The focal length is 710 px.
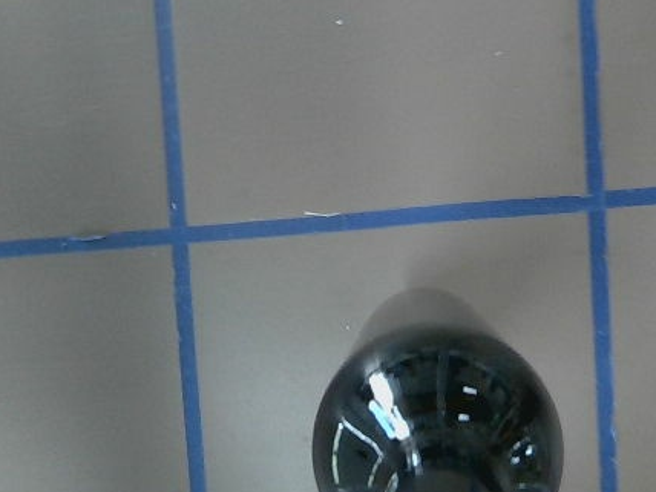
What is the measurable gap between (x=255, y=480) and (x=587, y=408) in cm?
20.1

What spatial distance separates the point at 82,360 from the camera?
442mm

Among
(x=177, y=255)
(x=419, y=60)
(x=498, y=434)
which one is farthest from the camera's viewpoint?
(x=177, y=255)

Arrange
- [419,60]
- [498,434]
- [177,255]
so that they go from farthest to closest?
1. [177,255]
2. [419,60]
3. [498,434]

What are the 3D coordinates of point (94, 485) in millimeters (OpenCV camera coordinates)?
(-142, 146, 443)

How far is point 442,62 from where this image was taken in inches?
15.81

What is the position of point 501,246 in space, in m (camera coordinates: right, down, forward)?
(0.099, 0.000, 0.398)

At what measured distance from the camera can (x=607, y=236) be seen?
388 mm

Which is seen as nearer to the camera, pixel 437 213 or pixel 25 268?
pixel 437 213

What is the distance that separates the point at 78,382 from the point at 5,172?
13.4 cm

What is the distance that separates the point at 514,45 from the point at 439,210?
0.335ft

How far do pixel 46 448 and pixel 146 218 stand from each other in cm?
15.5

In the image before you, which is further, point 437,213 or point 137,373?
point 137,373

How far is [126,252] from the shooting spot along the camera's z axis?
43.5cm

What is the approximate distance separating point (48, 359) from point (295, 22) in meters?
0.250

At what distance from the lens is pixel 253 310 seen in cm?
42.4

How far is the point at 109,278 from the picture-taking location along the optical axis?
0.438 metres

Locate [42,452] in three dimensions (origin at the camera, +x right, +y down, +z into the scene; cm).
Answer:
(-17.4, 12.7, 44.8)

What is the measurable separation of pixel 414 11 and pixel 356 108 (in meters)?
0.064

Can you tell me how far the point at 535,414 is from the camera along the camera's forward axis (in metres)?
0.198

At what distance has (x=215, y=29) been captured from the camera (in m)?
0.423

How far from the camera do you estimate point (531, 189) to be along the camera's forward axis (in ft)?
1.296

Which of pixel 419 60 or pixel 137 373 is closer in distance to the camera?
pixel 419 60
